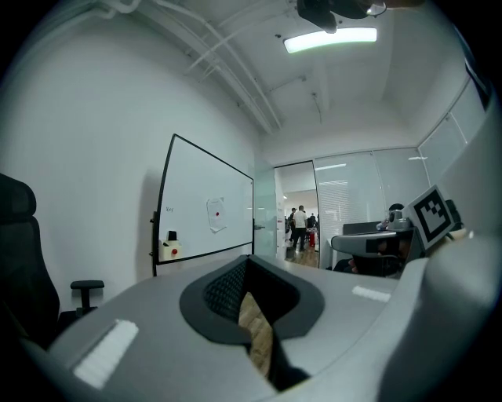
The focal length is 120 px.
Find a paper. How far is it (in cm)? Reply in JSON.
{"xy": [216, 217], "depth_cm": 103.5}
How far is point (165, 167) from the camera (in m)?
0.662
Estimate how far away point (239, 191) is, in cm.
138.9
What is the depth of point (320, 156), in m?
2.118
